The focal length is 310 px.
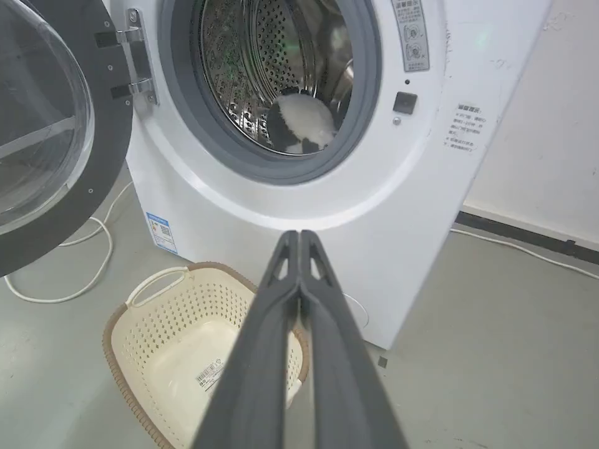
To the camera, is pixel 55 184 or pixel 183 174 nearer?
pixel 55 184

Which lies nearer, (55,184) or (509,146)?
(55,184)

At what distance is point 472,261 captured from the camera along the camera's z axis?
2.773 ft

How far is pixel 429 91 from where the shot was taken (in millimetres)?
330

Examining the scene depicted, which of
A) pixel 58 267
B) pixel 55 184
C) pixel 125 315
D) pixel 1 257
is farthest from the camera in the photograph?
pixel 58 267

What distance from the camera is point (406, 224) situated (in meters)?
0.415

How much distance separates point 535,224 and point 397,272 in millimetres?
651

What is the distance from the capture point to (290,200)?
1.666 ft

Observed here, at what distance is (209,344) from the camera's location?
61.0cm

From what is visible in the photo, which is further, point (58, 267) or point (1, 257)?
point (58, 267)

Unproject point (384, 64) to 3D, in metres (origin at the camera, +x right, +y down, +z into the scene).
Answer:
(0.093, -0.178, 0.337)

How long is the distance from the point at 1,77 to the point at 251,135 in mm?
380

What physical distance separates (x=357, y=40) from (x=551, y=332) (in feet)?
2.499

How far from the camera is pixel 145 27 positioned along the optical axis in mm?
444

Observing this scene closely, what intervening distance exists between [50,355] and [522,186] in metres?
1.184

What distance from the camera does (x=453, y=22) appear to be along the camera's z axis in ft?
0.900

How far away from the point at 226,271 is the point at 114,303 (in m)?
0.311

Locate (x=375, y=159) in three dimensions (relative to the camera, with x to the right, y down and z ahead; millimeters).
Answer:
(100, -85, 403)

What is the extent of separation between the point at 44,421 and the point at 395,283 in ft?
2.083

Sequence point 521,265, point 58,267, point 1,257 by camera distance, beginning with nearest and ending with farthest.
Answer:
point 1,257 < point 58,267 < point 521,265

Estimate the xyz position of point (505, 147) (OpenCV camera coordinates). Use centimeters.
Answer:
(53.8, -20.2, 80.0)

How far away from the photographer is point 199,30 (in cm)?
47.0

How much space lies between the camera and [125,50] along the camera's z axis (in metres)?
0.444
